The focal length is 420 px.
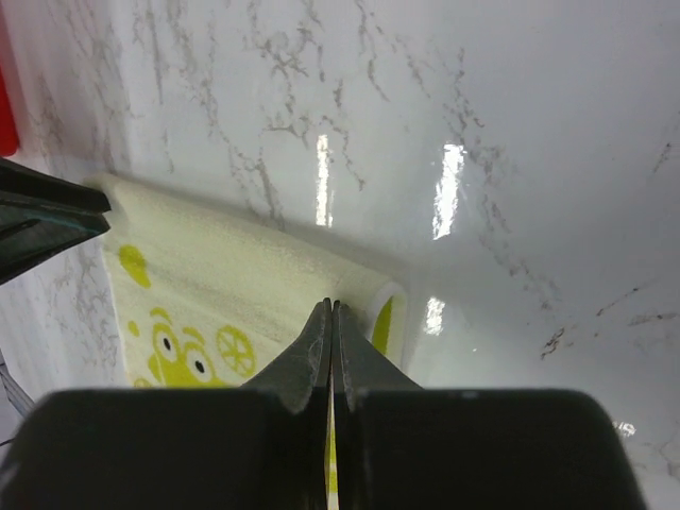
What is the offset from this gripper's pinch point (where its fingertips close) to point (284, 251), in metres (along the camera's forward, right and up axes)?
(0.040, -0.023, 0.023)

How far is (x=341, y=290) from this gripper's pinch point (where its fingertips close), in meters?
0.024

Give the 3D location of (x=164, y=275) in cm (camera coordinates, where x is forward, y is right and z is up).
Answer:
(26.9, -11.3, -1.3)

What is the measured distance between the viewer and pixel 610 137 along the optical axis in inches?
4.21

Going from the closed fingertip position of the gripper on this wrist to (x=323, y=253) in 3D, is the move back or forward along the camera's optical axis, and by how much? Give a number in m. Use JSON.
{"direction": "forward", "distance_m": 0.030}

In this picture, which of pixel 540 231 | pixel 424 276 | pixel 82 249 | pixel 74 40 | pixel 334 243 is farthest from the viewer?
pixel 82 249

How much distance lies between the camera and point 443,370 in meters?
0.160

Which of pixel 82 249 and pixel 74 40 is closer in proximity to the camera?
pixel 74 40

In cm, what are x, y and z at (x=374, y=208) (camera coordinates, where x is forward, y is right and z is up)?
(15.8, 1.4, 1.8)

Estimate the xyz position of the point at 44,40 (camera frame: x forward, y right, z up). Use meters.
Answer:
(0.279, -0.200, 0.146)

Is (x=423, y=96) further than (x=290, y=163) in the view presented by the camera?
No

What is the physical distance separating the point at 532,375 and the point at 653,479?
0.043 meters

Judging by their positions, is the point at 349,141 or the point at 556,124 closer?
the point at 556,124

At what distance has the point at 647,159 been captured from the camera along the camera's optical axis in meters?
0.104

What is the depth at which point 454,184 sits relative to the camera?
0.136 m

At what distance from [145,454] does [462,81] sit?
0.127 m

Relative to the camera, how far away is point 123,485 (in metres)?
0.030

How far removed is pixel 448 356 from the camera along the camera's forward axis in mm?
156

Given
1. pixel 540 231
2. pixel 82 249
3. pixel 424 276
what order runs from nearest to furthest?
pixel 540 231, pixel 424 276, pixel 82 249

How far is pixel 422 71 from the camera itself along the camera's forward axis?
0.432 ft

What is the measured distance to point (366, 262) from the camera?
168mm

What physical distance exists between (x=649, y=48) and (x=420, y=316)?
0.341 feet

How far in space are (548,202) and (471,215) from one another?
2.4 cm

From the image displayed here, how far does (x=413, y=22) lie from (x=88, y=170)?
26.2 cm

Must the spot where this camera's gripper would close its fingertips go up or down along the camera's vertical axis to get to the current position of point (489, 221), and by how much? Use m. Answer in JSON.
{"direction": "up", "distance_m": 0.032}

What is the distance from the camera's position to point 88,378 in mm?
442

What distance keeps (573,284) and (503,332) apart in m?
0.029
